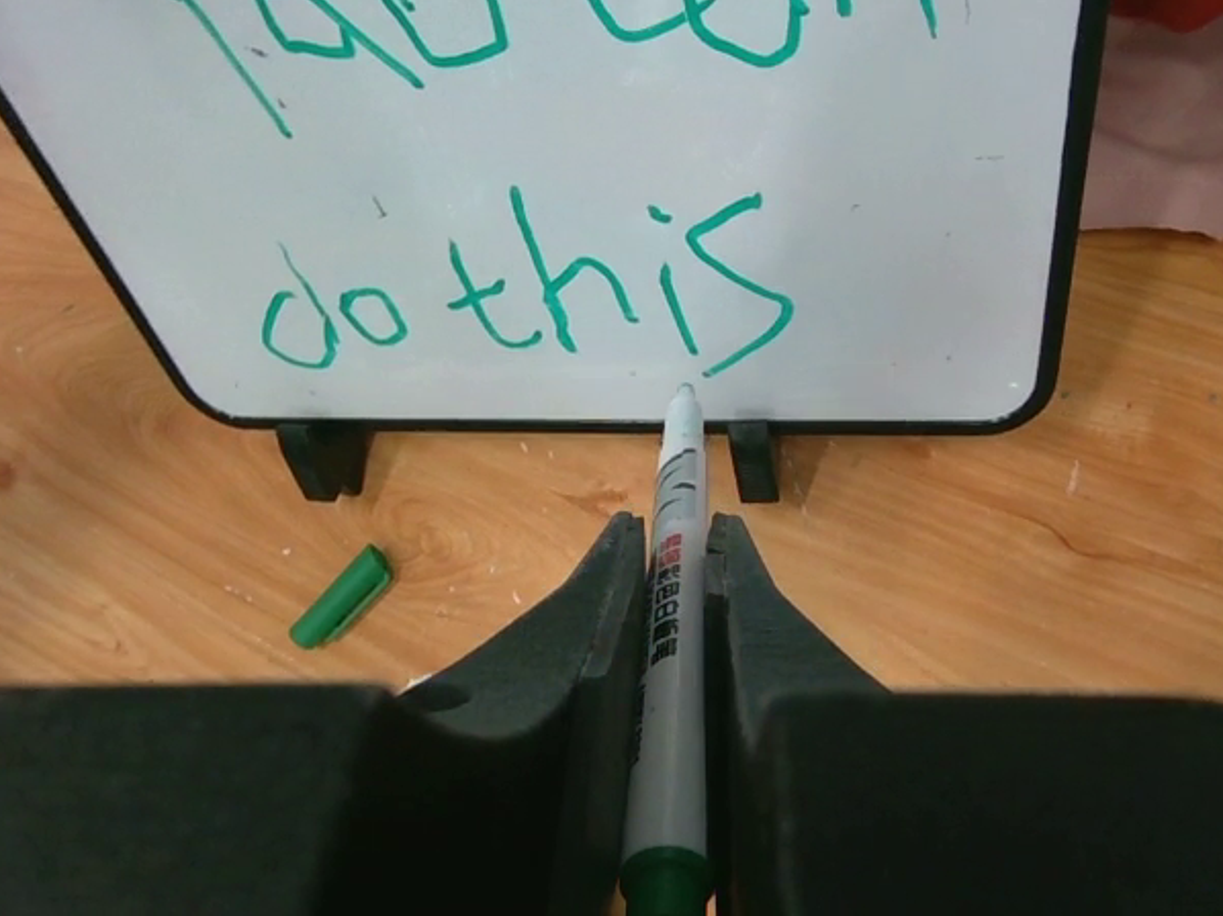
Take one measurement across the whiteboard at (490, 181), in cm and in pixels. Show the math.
Physical span ≈ 29.5 cm
Edges: (48, 181), (1080, 181)
Span in pixels = 1080 − 48 = 1032 px
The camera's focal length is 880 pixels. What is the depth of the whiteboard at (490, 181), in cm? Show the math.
Depth = focal length × physical span ÷ span in pixels = 880 × 29.5 ÷ 1032 = 25.2 cm
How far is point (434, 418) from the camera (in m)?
0.298
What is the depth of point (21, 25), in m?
0.232
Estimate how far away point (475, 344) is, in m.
0.276
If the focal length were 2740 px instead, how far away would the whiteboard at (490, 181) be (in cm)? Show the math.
Depth = focal length × physical span ÷ span in pixels = 2740 × 29.5 ÷ 1032 = 78.3 cm
